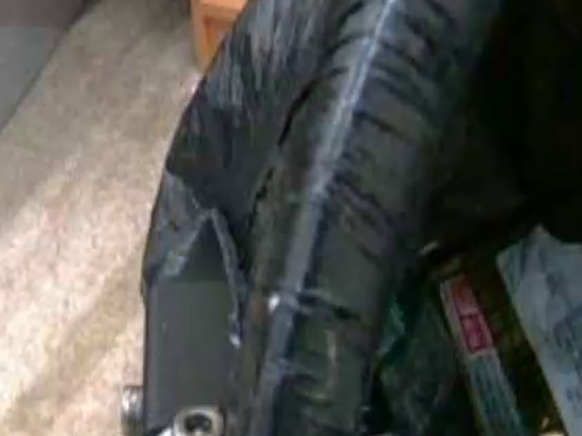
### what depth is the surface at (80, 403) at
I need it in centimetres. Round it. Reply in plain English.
The distance from the camera to the surface at (80, 403) is 51 cm.

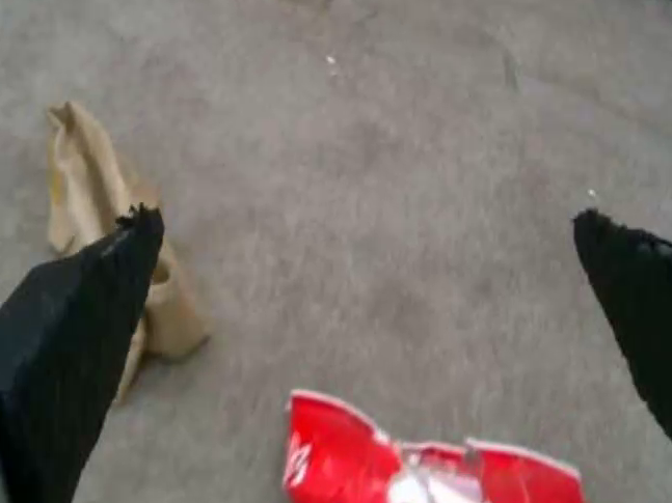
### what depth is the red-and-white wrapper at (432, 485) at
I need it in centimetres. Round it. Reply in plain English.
The distance from the camera to the red-and-white wrapper at (432, 485) is 24 cm.

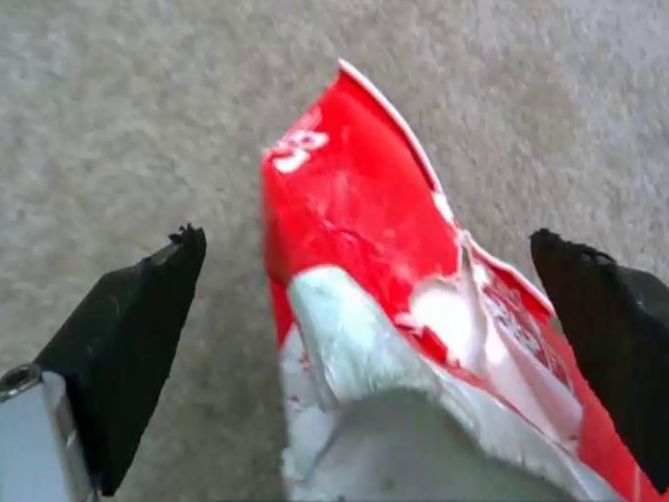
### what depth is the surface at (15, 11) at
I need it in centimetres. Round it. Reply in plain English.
The distance from the camera to the surface at (15, 11) is 16 cm.

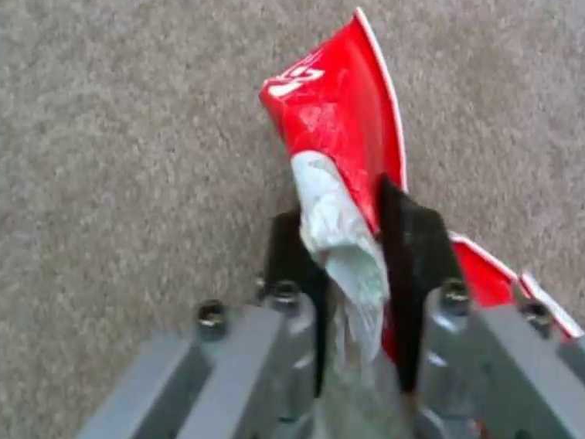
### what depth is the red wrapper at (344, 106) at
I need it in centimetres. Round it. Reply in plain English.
The distance from the camera to the red wrapper at (344, 106) is 12 cm.

